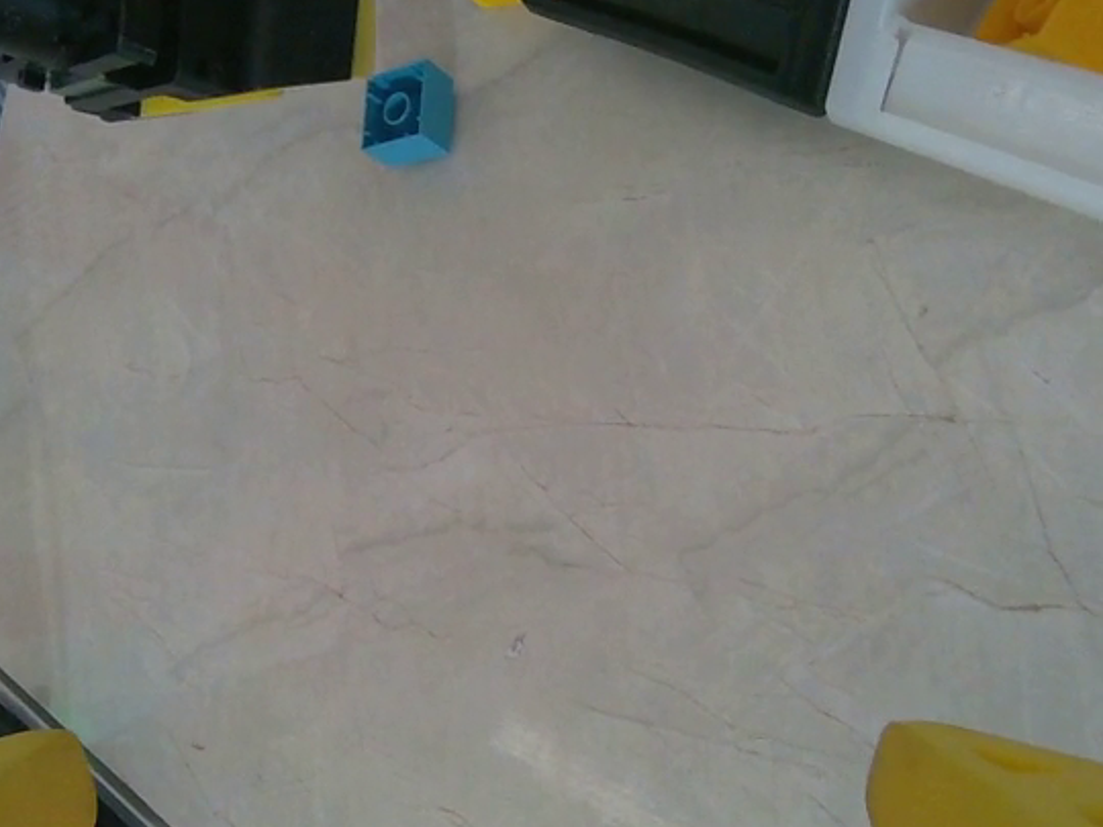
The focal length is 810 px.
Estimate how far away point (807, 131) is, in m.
0.251
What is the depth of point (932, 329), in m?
0.227
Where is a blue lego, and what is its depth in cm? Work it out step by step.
Pixel: (409, 117)
Edges: (364, 114), (454, 114)
Size in the image = 454 - 364 = 90 px
Real size ≈ 3.7 cm
Depth = focal length * real size / size in the image = 810 * 3.7 / 90 = 33.3 cm
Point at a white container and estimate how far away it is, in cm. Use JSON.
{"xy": [983, 96], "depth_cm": 18.4}
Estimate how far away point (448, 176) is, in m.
0.332
